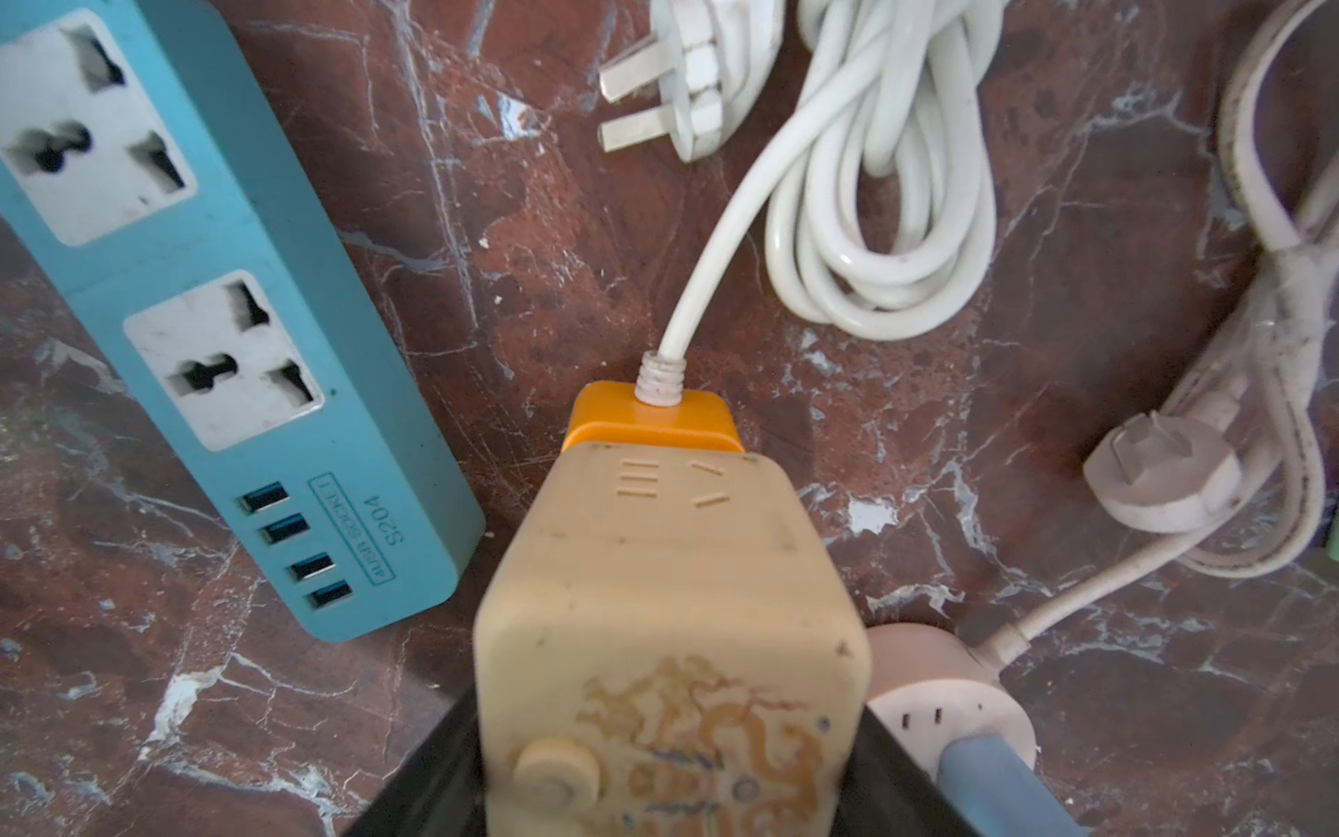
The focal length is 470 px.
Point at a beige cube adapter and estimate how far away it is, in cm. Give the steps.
Position in the image: (671, 649)
Endpoints: (474, 639), (865, 639)
Size in the image = 865 - 474 = 391 px
Physical size ≈ 5.1 cm
Distance = focal length · physical size / size in the image = 470 · 5.1 / 391 = 6.1 cm
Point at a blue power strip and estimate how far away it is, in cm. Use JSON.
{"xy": [160, 204], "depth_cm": 10.4}
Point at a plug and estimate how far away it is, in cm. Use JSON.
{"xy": [1164, 466], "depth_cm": 15.7}
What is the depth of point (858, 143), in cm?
11.1
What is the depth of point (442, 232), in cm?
13.8
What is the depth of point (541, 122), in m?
0.133
